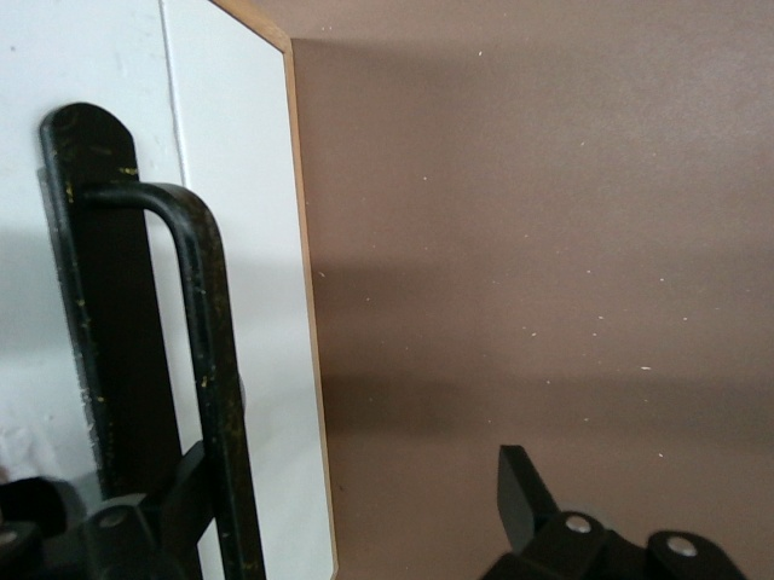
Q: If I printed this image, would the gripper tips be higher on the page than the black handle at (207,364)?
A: no
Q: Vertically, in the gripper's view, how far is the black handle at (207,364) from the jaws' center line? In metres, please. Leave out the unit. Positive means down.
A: -0.047
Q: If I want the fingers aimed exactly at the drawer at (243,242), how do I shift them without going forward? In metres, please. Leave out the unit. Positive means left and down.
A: 0.056, -0.082
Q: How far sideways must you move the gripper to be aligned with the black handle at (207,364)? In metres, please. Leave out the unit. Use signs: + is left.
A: 0.039
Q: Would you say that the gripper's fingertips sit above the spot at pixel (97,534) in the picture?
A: yes
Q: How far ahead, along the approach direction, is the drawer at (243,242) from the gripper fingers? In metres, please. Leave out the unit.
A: 0.054
